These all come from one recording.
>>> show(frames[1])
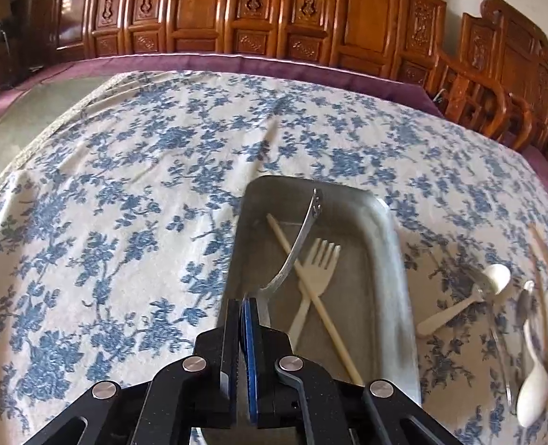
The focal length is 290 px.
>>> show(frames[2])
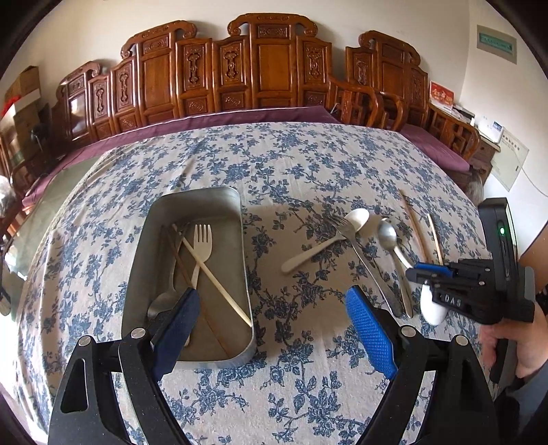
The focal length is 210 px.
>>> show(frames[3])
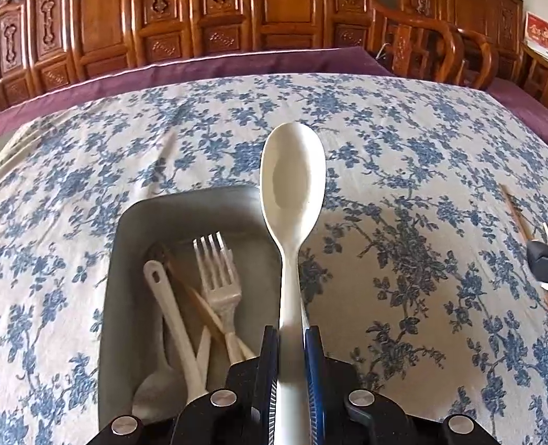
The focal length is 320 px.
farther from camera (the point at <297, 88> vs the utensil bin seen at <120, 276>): The point at <297, 88>
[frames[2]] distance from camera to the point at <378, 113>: 63.7 cm
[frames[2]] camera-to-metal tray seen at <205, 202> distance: 27.5 cm
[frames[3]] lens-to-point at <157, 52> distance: 103.8 cm
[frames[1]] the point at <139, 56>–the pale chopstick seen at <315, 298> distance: 125.7 cm
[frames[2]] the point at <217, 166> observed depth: 39.9 cm
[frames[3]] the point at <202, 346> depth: 20.2 cm
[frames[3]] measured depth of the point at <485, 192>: 33.6 cm
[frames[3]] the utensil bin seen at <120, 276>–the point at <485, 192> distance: 39.8 cm
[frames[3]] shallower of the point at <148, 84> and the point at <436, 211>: The point at <436, 211>
